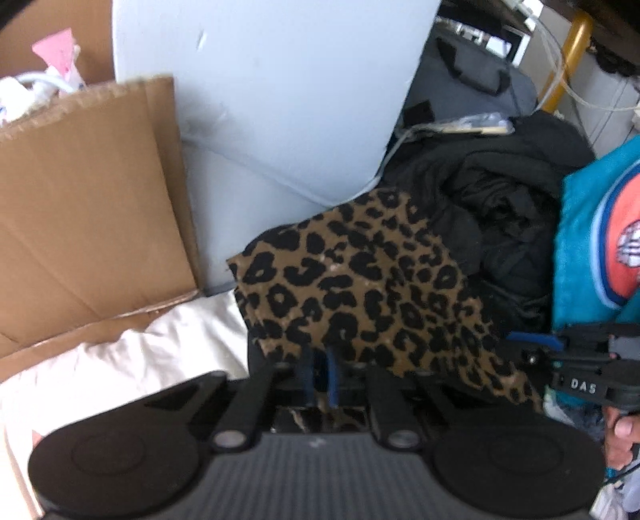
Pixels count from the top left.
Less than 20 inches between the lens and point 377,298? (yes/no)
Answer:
Yes.
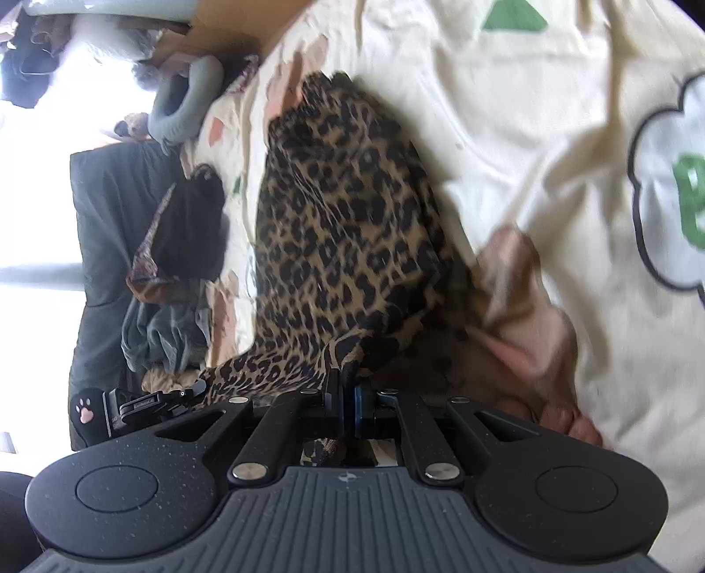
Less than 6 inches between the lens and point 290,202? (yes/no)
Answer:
No.
